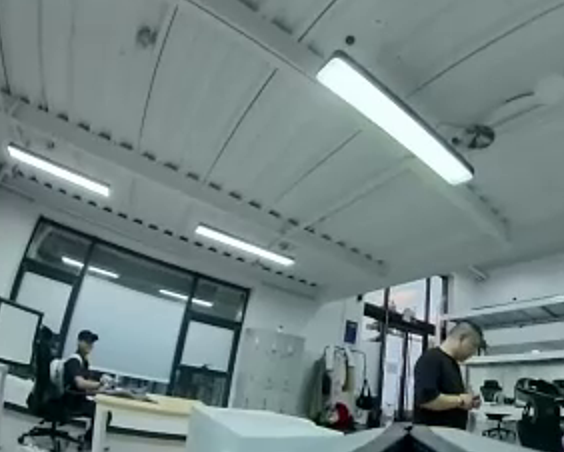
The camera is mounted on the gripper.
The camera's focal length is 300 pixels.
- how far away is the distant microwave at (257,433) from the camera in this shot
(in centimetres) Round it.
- 66 cm
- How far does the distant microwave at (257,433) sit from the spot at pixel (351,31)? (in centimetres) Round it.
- 193 cm
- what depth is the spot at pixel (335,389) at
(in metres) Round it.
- 4.93 m
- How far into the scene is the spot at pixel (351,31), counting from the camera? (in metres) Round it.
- 1.63 m
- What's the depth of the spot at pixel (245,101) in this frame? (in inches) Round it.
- 92 in
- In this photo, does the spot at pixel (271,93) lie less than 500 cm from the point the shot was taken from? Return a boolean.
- true
